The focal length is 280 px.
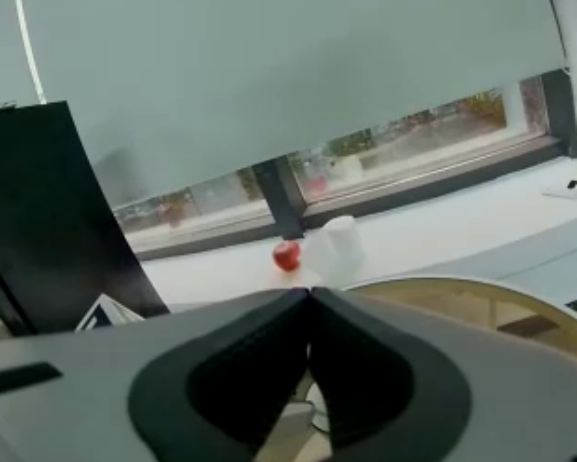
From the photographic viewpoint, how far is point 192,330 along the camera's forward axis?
0.08m

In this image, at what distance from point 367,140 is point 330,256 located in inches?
18.67

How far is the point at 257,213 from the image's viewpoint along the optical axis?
43.88 inches

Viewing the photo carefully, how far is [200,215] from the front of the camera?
125.0 cm

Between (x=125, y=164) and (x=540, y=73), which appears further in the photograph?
(x=125, y=164)

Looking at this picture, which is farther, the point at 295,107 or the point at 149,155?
the point at 149,155

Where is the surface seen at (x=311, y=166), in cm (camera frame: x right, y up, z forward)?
(8.5, 23.7, 102.6)

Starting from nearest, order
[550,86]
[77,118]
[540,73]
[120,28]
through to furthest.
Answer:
[540,73] → [550,86] → [120,28] → [77,118]

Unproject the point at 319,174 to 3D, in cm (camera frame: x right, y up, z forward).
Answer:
(11.4, 21.0, 103.6)

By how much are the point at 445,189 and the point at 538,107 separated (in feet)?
1.41

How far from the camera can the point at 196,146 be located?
797 millimetres

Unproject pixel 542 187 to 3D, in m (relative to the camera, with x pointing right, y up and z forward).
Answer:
(0.662, 0.076, 0.568)

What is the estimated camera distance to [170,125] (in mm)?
786

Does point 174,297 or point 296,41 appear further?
point 174,297

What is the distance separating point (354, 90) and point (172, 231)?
106.3cm

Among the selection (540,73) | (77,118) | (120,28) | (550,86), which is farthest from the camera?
(77,118)

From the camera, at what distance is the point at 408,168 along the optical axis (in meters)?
0.93

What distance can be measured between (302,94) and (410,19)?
1.055 feet

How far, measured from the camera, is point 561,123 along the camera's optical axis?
56.4 cm

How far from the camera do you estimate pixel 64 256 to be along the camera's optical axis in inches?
24.03

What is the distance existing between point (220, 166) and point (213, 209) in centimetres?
43.2

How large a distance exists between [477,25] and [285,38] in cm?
47.2

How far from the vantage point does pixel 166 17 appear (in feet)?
2.02
